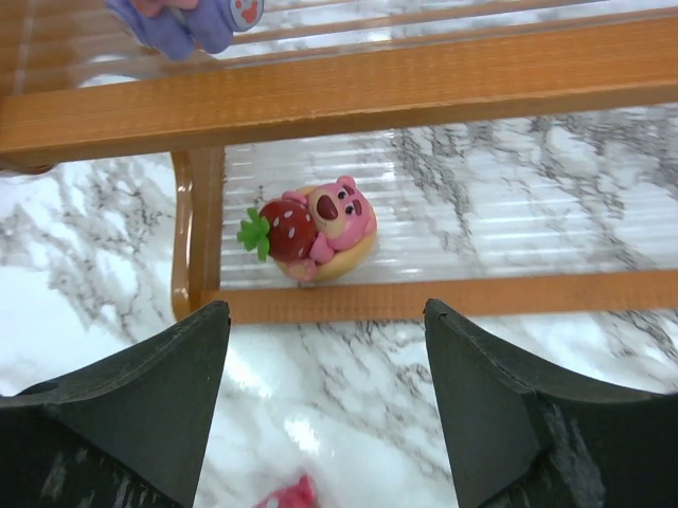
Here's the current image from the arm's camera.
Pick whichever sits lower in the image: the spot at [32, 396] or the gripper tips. the spot at [32, 396]
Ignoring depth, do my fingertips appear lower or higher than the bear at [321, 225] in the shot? lower
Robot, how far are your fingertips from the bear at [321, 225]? 2.8 in
